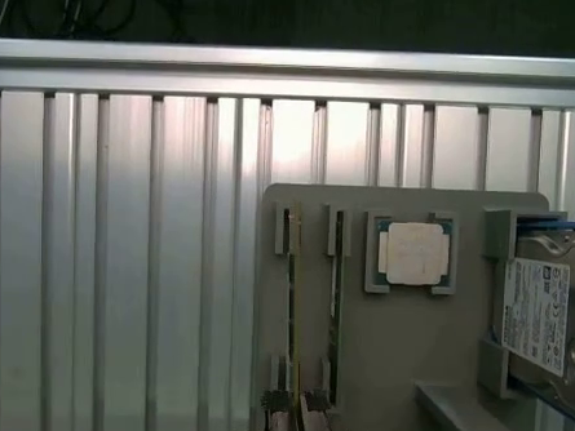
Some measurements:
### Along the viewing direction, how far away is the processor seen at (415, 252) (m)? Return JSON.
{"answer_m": 0.359}

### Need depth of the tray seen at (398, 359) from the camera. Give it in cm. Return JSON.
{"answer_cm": 36.9}

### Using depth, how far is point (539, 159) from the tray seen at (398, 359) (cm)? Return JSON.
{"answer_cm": 18.2}

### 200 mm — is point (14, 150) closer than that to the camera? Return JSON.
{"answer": false}

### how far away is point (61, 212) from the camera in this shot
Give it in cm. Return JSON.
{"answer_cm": 37.3}

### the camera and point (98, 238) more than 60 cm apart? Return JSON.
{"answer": false}

